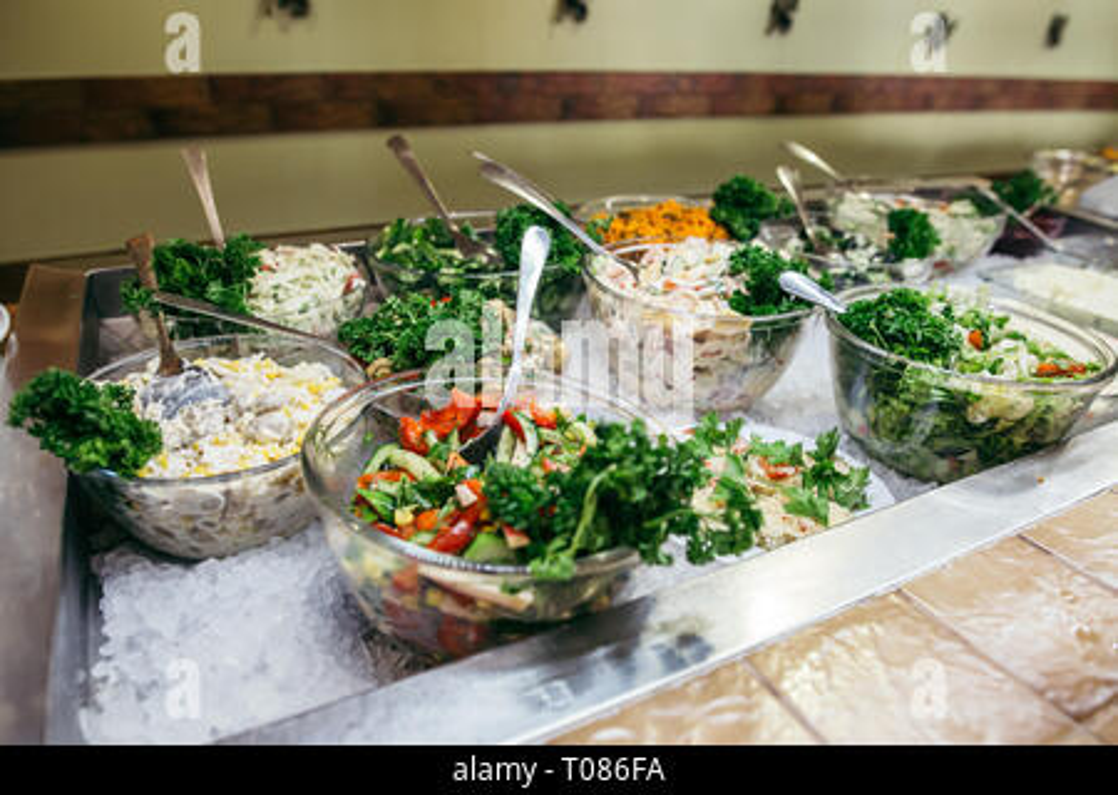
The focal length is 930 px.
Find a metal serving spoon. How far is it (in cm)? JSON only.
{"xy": [520, 329], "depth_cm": 72.5}
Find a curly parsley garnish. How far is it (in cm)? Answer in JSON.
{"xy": [766, 281], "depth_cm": 84.9}
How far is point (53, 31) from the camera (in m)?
1.111
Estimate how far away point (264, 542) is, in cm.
65.7
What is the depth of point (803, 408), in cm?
90.0
